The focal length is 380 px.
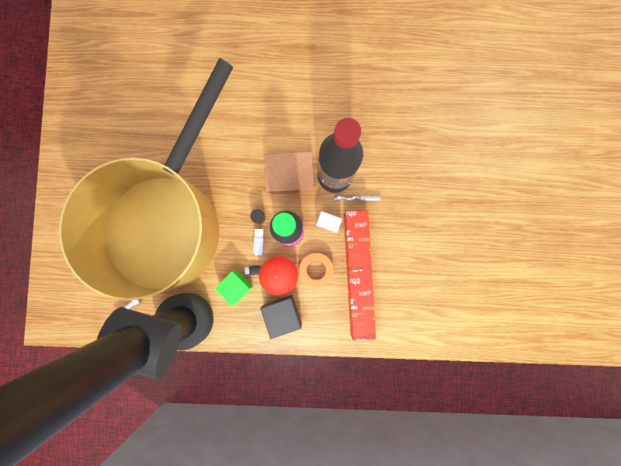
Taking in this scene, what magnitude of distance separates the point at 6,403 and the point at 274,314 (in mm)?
371

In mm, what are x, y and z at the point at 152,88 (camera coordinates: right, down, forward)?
(-275, -251, 666)

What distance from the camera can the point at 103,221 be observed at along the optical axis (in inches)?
25.05

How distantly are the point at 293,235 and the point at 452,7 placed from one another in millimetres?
507

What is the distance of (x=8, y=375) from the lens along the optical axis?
131.4cm

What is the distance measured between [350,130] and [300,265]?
269 millimetres

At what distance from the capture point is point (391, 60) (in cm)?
66.9

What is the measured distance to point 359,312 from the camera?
0.60 meters

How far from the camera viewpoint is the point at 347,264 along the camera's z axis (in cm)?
62.8

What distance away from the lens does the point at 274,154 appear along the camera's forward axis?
0.63 metres

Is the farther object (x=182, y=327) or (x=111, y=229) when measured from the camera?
(x=111, y=229)

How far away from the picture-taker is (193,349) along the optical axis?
637mm

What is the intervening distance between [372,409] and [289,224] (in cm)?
103.7

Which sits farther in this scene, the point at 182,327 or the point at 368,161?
the point at 368,161

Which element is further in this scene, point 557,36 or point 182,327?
point 557,36

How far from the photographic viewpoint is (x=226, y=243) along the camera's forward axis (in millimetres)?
649

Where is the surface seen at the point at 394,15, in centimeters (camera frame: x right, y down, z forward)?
(14.8, -38.4, 67.4)

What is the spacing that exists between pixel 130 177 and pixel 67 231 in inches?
4.85

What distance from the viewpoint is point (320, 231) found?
65.0 centimetres

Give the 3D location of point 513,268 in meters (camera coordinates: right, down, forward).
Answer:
(0.342, 0.060, 0.645)

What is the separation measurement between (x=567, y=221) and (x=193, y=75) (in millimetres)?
690
